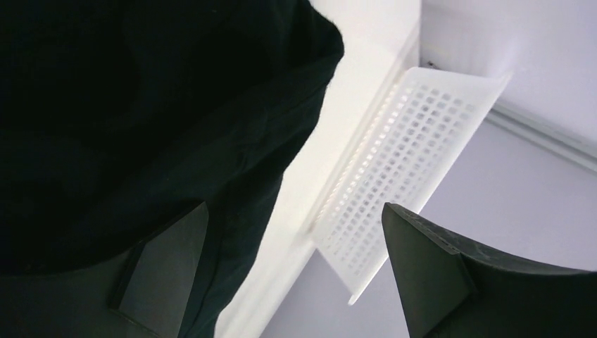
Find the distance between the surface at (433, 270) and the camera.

Roughly 9.3cm.

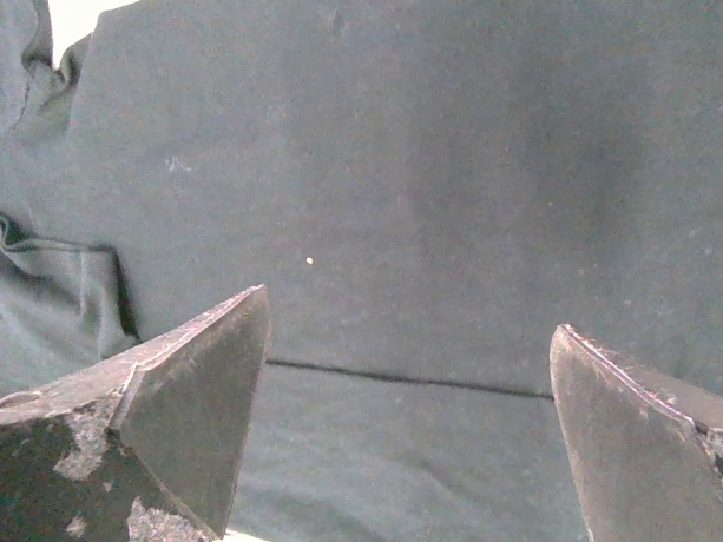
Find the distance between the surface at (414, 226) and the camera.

Roughly 24.1cm.

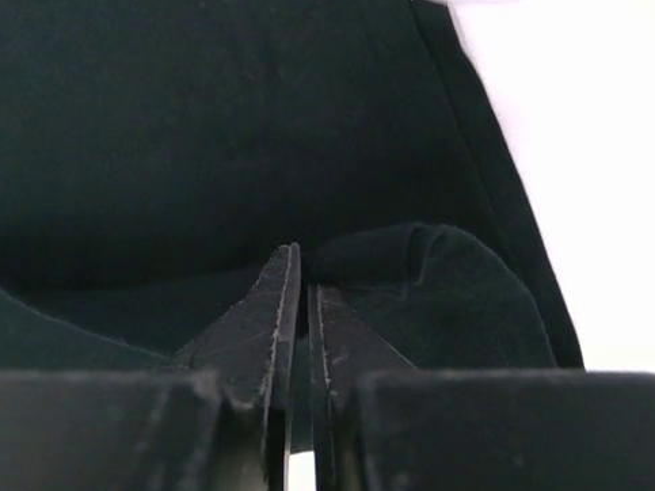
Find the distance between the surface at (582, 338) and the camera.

Roughly 20.4cm.

